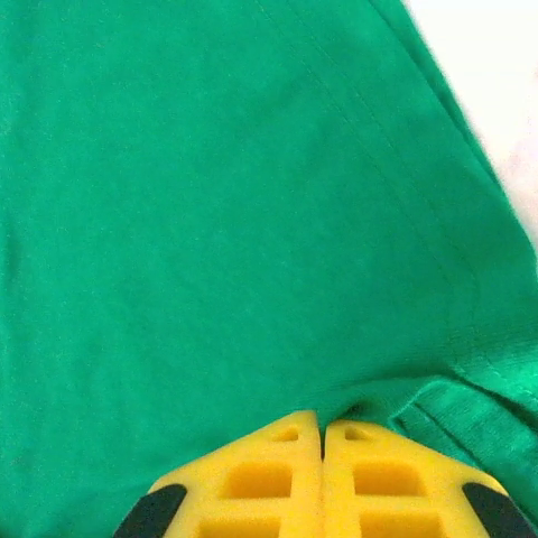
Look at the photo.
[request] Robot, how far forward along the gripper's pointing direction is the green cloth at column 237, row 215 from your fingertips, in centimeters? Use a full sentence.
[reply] The axial distance from the jaws to the green cloth at column 237, row 215 is 5.6 centimeters.
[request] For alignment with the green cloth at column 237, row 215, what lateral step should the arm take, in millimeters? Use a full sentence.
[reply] The horizontal offset in the image from the tool tip to the green cloth at column 237, row 215 is 25 millimeters left.
